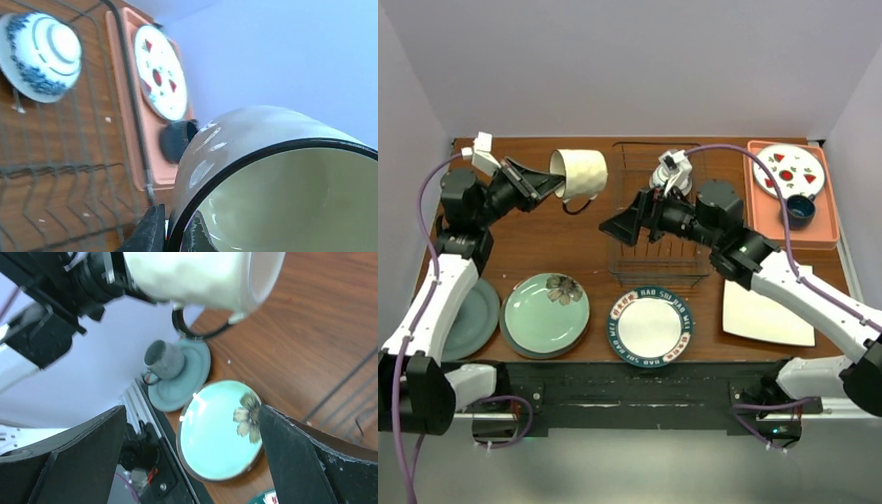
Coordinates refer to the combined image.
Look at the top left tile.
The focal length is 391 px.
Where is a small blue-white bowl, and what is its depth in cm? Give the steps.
Pixel: (37, 54)
Opposite edges: (36, 12), (36, 101)
Size in the image = 101 - 12 = 89 px
True size ≈ 10.7 cm
Distance from the camera = focal length × true size / size in the image = 391 × 10.7 / 89 = 47.0 cm
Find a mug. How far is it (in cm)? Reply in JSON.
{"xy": [301, 204], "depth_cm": 19.0}
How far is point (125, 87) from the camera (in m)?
0.708
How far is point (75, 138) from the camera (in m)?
0.575
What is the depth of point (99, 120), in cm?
63.6
